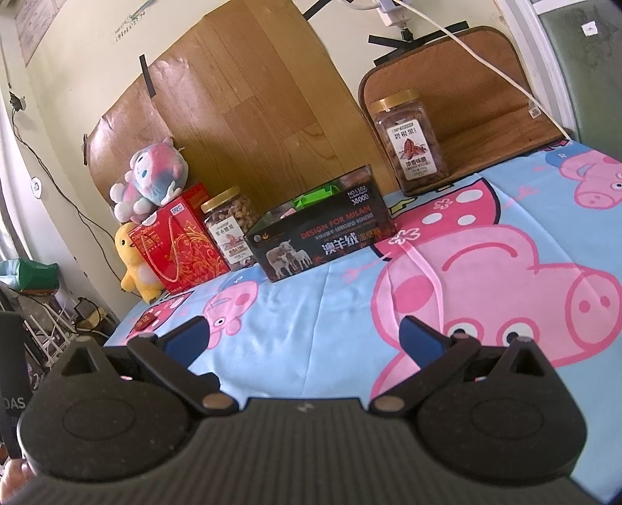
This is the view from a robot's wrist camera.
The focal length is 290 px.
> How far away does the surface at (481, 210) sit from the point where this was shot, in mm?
304
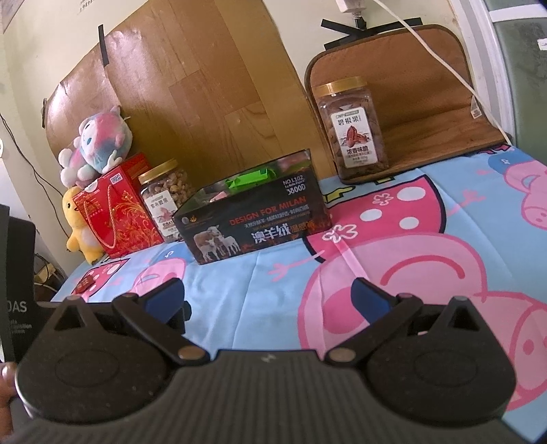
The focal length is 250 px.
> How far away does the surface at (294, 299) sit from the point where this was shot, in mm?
234
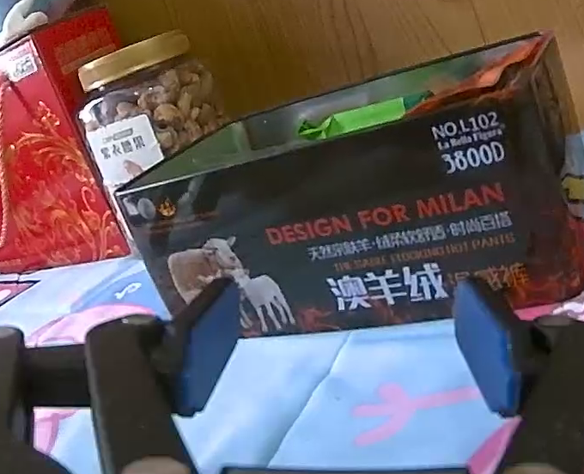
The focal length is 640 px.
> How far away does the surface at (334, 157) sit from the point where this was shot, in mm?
242
